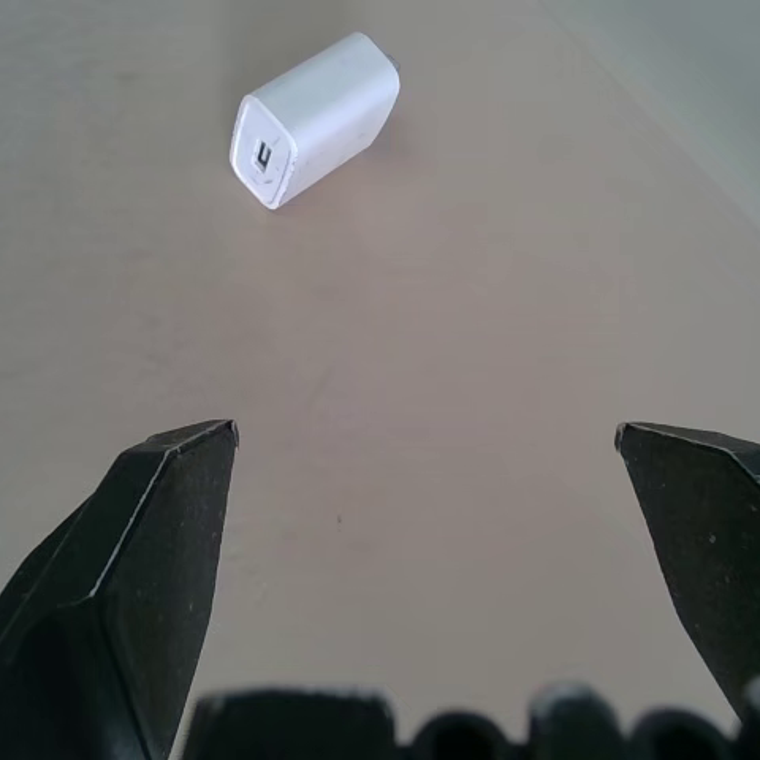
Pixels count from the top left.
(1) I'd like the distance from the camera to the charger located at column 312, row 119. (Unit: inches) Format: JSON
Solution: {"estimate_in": 6.7}
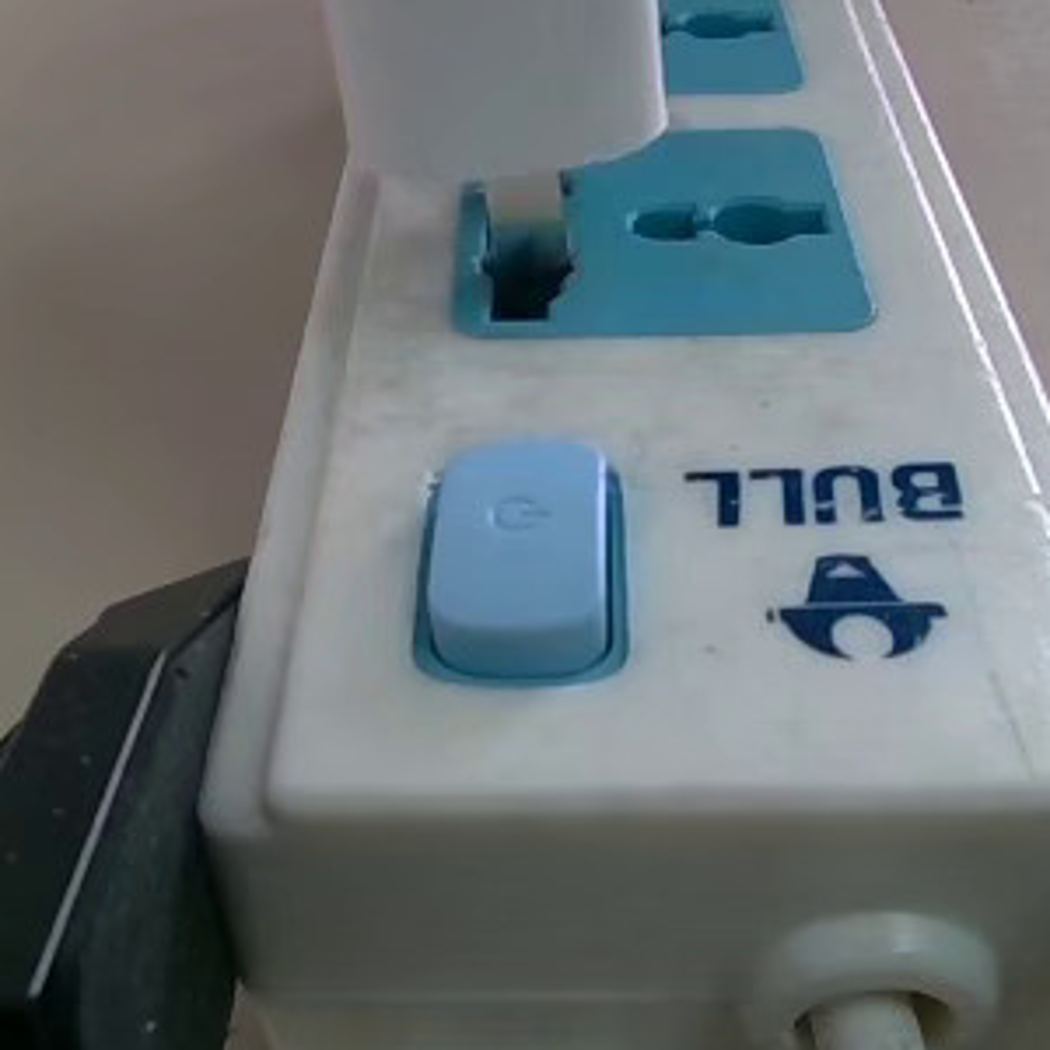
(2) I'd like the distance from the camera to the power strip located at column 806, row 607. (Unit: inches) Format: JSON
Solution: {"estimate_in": 3.4}
